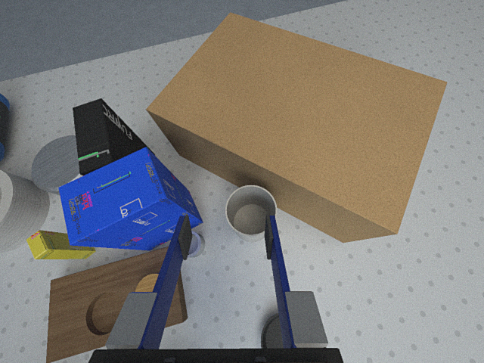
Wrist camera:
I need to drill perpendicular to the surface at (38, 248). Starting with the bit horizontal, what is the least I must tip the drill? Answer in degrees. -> 90 degrees
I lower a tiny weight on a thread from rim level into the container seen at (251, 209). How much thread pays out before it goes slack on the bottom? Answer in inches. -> 2.9 in
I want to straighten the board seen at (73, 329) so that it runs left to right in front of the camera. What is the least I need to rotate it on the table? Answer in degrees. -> 15 degrees
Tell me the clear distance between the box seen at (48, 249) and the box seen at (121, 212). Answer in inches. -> 2.5 in
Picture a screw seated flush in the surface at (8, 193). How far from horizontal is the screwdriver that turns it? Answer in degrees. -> 89 degrees
